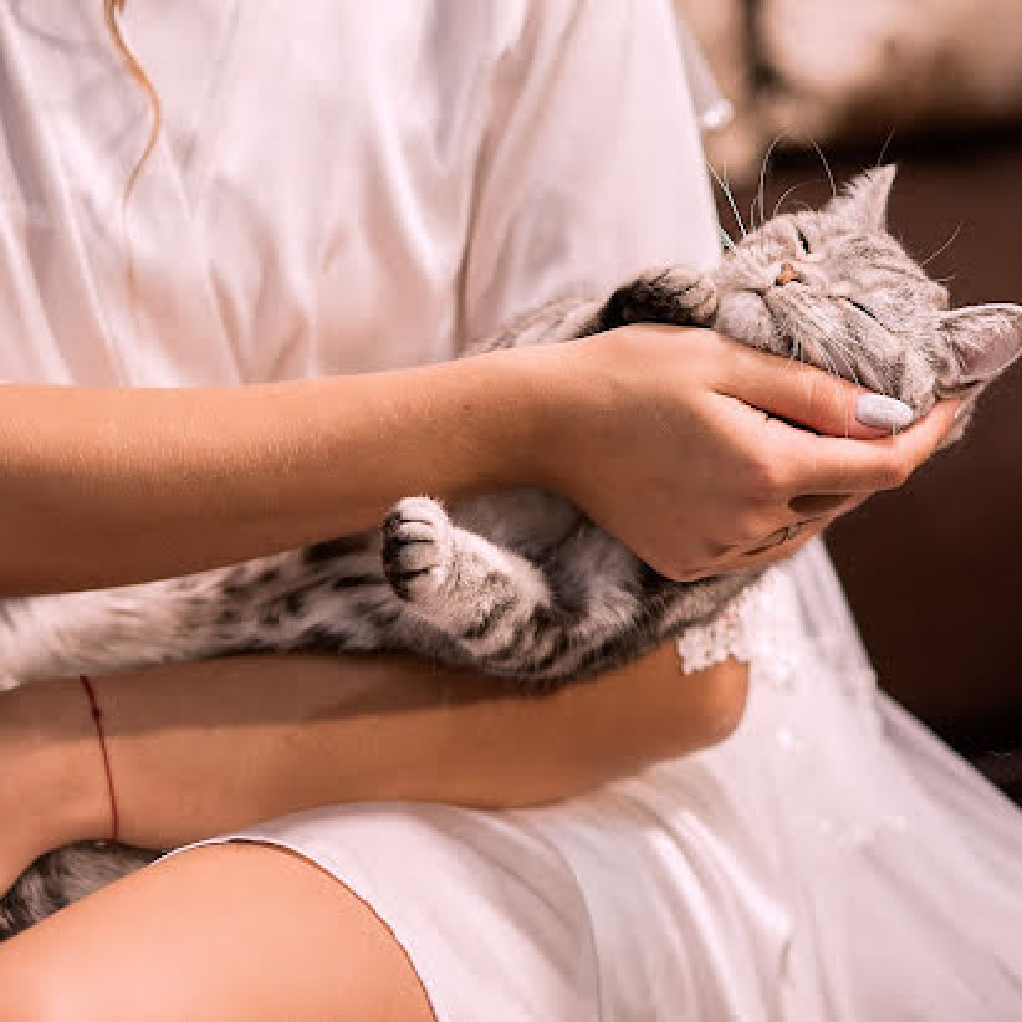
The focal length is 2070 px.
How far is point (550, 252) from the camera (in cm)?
75.3
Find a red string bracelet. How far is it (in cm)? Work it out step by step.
Position in the image: (103, 747)
Opposite edges: (83, 675), (115, 844)
Span in the image = √((115 - 83)² + (844 - 675)²) = 172 px
Physical span ≈ 6.0 cm
Distance = focal length × physical span / span in the image = 2070 × 6.0 / 172 = 72.2 cm
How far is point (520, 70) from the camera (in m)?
0.740
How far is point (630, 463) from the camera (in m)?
0.670
